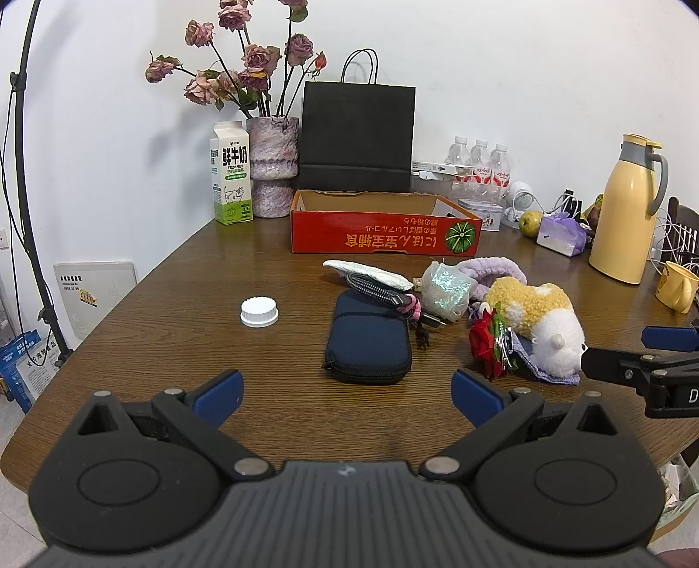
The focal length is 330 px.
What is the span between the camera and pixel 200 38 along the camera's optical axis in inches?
18.69

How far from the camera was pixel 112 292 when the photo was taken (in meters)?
0.91

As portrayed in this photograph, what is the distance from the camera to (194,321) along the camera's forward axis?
1.083 ft

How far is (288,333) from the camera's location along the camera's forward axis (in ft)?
1.06

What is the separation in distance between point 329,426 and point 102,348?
0.25 metres

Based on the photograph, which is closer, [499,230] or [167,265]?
[167,265]

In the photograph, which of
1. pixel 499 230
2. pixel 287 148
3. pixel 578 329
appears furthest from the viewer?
pixel 499 230

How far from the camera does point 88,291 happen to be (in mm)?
898

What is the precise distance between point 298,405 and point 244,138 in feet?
1.99

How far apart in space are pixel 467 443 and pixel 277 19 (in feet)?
3.08

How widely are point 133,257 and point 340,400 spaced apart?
37.19 inches

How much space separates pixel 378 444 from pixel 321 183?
619mm

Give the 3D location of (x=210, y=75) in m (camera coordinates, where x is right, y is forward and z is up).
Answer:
(-0.274, 0.506, 0.432)

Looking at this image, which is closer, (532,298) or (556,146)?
(532,298)

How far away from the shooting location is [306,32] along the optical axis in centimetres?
63.4

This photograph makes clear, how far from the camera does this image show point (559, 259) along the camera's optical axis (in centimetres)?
59.6

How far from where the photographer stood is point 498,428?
0.07 metres

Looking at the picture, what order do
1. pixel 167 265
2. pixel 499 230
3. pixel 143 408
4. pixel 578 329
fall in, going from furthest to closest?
pixel 499 230 → pixel 167 265 → pixel 578 329 → pixel 143 408

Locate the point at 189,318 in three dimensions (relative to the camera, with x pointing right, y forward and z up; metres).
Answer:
(-0.177, 0.334, -0.030)

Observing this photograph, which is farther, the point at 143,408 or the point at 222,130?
the point at 222,130

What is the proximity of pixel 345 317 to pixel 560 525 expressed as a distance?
27.4 centimetres

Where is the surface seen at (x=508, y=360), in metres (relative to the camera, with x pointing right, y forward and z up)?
(0.139, 0.254, -0.059)

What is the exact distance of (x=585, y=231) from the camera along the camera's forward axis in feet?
2.16
